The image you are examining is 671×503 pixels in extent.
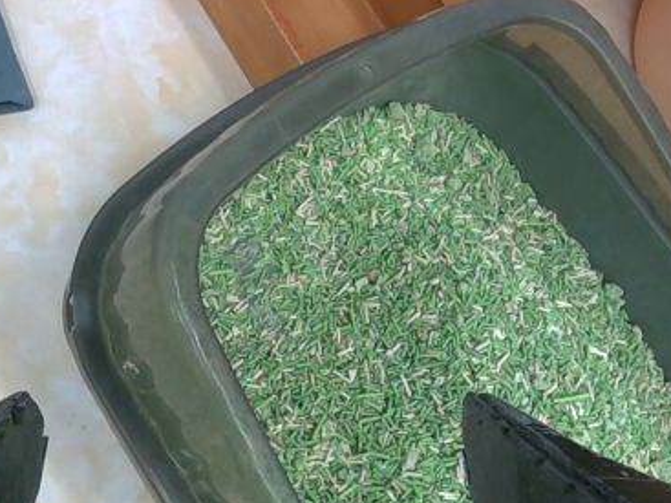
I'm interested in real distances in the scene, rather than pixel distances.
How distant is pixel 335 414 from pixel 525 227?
140mm

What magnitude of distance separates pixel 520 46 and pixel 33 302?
0.233 meters

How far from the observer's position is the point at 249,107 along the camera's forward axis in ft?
0.928

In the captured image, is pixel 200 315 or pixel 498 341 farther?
pixel 498 341

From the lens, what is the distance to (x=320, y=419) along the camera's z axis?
31.0 cm

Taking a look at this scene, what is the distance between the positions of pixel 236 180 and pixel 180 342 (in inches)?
2.10

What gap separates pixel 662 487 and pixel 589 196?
0.275 m

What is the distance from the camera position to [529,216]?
0.376m

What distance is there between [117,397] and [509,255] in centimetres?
20.9

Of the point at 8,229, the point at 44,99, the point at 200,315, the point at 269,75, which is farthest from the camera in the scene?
the point at 269,75

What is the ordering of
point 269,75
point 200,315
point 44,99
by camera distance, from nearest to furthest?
point 200,315 < point 44,99 < point 269,75

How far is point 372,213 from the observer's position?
1.162 ft

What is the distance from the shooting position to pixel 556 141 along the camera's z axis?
1.154ft

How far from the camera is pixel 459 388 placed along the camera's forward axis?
32.0 centimetres

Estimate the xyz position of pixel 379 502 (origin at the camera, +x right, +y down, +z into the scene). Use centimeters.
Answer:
(1.9, 10.7, 30.0)

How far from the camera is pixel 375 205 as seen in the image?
35.6cm

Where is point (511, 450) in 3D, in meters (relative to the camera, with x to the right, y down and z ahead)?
(0.029, 0.034, 0.122)

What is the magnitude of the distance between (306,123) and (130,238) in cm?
6.8

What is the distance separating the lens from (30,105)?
32.0 cm

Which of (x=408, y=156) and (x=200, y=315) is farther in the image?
(x=408, y=156)

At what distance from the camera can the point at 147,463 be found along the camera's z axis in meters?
0.235

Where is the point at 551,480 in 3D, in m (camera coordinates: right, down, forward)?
(0.031, 0.033, 0.105)

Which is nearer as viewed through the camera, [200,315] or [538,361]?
[200,315]
